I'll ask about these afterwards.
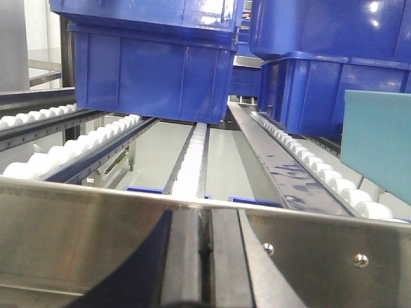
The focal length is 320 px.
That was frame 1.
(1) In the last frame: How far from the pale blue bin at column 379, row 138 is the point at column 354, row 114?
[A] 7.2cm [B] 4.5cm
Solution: [A] 7.2cm
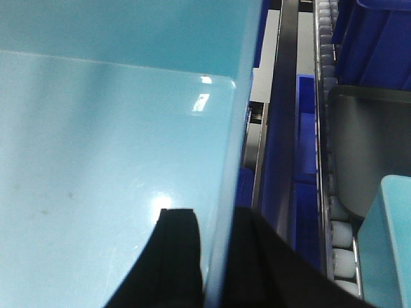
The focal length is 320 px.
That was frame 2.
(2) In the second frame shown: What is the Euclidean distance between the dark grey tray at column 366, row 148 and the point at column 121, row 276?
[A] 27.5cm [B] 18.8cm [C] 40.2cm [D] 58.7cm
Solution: [C] 40.2cm
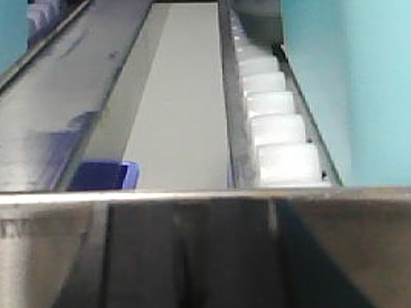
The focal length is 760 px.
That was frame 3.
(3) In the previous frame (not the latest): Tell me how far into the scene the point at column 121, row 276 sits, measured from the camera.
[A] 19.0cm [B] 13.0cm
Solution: [A] 19.0cm
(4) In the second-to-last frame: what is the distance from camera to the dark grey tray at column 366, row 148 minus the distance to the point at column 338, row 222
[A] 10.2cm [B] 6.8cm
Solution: [B] 6.8cm
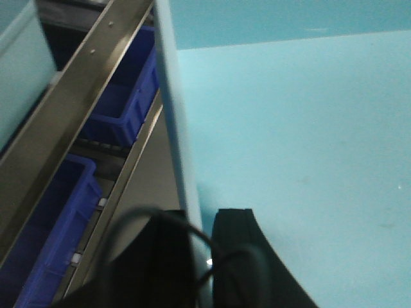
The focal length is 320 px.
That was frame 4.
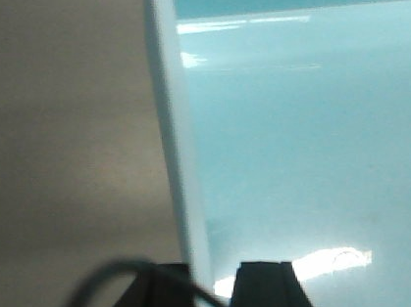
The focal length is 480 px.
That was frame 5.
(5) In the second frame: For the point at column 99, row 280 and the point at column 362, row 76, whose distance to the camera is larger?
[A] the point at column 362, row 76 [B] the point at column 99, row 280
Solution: [A] the point at column 362, row 76
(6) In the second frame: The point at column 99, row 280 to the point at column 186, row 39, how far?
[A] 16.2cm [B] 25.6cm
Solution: [A] 16.2cm
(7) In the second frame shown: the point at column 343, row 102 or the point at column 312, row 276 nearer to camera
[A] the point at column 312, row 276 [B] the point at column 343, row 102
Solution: [A] the point at column 312, row 276
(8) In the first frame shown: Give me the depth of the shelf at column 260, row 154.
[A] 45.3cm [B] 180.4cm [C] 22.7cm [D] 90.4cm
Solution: [A] 45.3cm
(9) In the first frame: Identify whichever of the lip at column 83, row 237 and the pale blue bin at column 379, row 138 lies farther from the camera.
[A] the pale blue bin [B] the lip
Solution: [A] the pale blue bin
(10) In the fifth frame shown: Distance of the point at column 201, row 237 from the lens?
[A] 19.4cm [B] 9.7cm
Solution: [B] 9.7cm
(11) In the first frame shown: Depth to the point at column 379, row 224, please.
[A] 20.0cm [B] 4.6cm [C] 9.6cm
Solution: [A] 20.0cm
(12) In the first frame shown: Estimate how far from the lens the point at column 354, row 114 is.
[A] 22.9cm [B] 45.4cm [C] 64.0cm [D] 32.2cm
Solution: [B] 45.4cm
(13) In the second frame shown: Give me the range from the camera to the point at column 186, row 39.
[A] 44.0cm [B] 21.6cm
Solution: [B] 21.6cm
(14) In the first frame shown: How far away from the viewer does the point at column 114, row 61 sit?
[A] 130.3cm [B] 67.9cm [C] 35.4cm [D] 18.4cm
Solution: [B] 67.9cm
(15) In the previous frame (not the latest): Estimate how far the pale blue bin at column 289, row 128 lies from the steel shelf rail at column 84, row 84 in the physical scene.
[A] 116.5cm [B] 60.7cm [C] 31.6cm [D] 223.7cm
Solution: [C] 31.6cm
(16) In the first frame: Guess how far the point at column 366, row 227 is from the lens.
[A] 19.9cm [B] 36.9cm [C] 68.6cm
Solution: [A] 19.9cm
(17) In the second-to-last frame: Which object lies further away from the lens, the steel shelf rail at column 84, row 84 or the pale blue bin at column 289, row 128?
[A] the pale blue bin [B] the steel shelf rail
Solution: [B] the steel shelf rail
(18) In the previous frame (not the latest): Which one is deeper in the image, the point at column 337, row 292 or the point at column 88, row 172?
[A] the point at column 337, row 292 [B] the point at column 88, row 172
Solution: [B] the point at column 88, row 172
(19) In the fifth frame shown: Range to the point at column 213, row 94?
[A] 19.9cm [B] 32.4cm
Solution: [A] 19.9cm
